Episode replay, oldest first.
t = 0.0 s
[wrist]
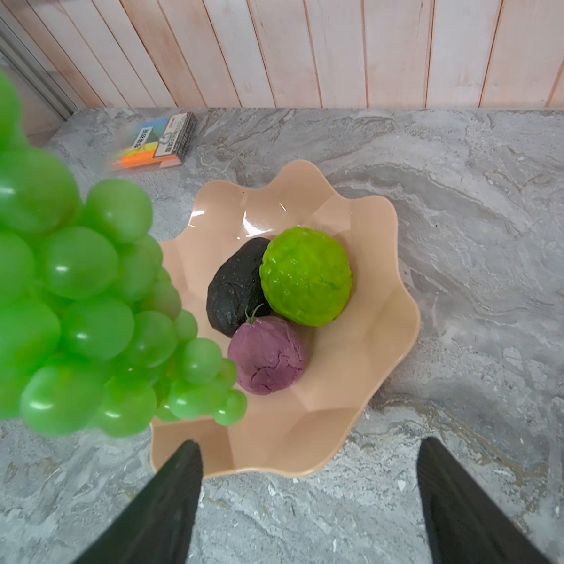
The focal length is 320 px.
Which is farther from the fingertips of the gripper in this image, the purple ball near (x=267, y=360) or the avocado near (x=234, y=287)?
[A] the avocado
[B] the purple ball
A
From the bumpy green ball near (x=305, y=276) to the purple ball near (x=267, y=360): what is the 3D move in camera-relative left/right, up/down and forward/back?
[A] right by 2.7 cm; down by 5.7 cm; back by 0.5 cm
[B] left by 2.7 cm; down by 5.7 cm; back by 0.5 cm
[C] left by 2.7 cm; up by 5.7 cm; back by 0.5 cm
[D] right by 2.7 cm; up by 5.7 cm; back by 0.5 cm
B
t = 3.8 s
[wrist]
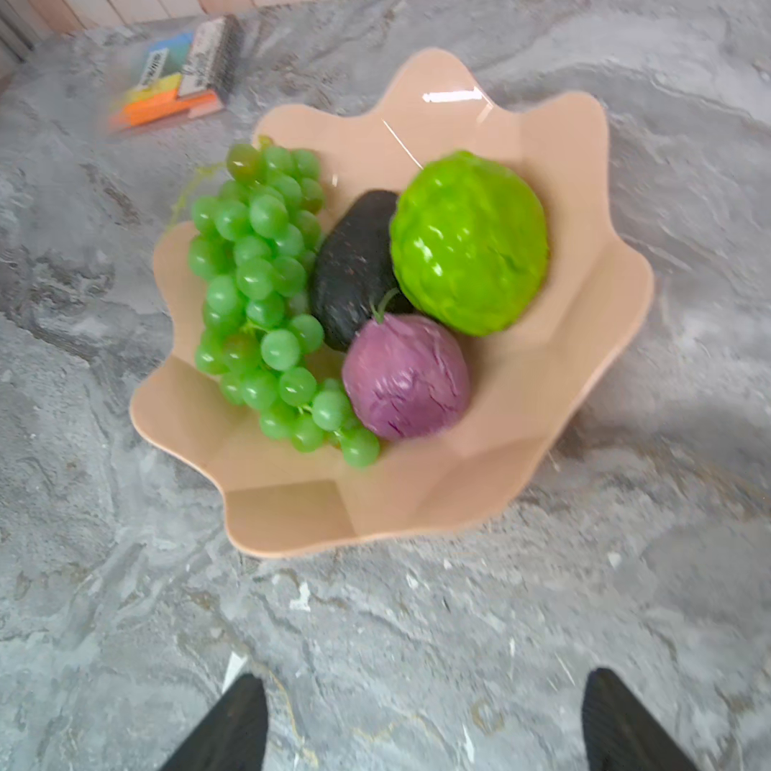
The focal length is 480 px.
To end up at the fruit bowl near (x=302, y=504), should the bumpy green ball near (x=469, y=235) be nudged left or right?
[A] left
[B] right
A
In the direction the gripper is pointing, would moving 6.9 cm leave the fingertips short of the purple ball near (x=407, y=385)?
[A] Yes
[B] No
A
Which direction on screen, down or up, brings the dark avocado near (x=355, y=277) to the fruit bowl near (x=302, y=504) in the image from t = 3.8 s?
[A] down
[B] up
A
